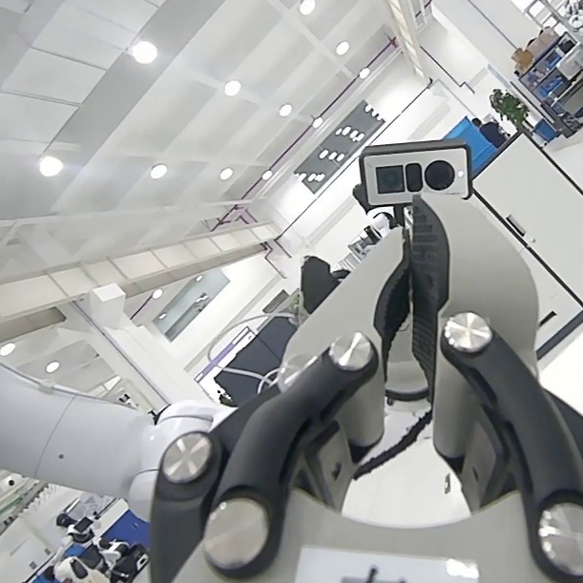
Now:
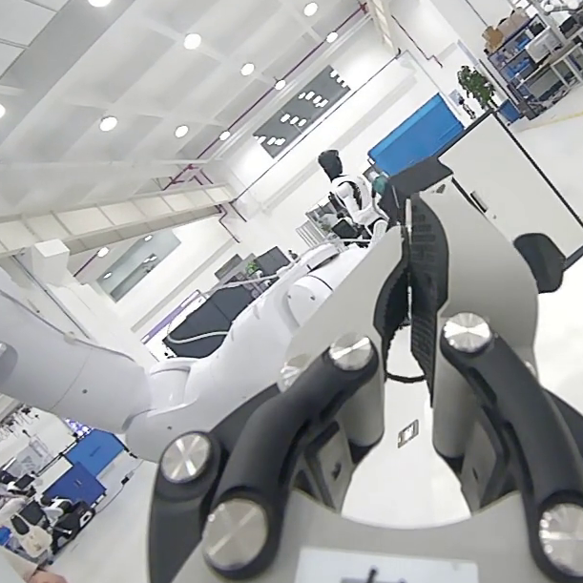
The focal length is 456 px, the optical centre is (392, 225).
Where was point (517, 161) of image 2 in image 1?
[554, 180]
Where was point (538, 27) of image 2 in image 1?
[568, 44]
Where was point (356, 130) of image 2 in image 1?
hidden
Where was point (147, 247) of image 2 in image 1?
[198, 287]
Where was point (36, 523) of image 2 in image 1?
[94, 567]
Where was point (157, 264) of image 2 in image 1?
[209, 303]
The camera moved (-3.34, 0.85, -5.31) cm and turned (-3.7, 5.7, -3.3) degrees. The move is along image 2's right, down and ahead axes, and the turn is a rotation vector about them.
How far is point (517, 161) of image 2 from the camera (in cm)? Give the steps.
In image 1: (554, 180)
Lens distortion: small
Corrected for the turn = (554, 180) rotated by (3.7, -5.7, 3.3) degrees = (509, 160)
Parallax in x = 509 - 517 = -8 px, too small to triangulate
Depth by eye: about 229.9 cm
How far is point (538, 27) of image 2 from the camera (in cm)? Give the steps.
In image 1: (568, 44)
Lens distortion: small
Corrected for the turn = (568, 44) rotated by (3.7, -5.7, 3.3) degrees = (532, 25)
Parallax in x = 532 - 538 = -6 px, too small to triangulate
Depth by eye: about 615.5 cm
